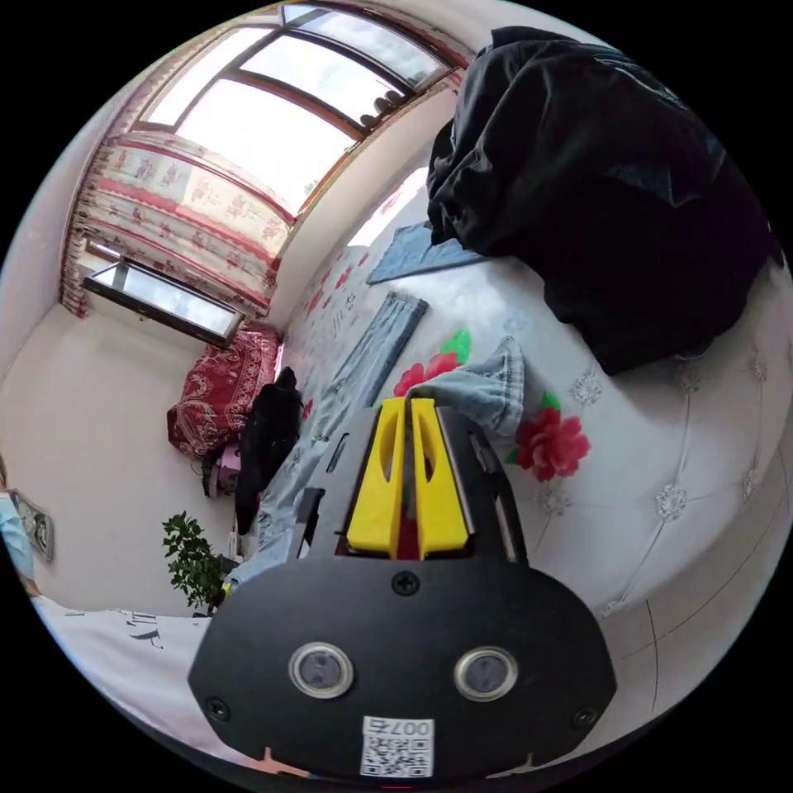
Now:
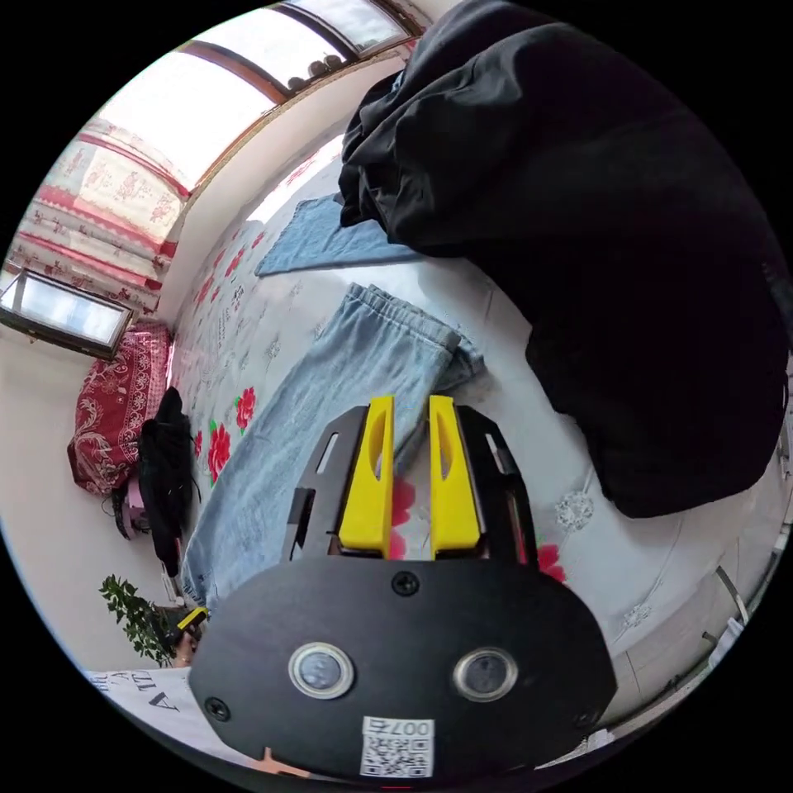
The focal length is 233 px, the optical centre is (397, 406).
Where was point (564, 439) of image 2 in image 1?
[574, 342]
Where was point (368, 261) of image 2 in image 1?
[452, 265]
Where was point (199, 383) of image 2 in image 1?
[313, 366]
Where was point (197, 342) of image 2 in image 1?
[310, 338]
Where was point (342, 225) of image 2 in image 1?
[432, 243]
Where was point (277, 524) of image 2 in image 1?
hidden
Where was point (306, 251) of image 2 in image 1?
[407, 263]
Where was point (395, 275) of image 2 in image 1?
[470, 271]
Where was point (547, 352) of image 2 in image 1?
[551, 289]
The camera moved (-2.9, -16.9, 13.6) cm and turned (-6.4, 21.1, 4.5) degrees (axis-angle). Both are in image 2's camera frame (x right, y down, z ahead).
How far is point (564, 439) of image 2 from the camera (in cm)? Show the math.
Same point in image 1: (574, 342)
Lens distortion: too large to triangulate
Depth ~ 18.7 cm
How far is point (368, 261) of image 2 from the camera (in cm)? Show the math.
Same point in image 1: (452, 265)
Lens distortion: too large to triangulate
Depth ~ 35.5 cm
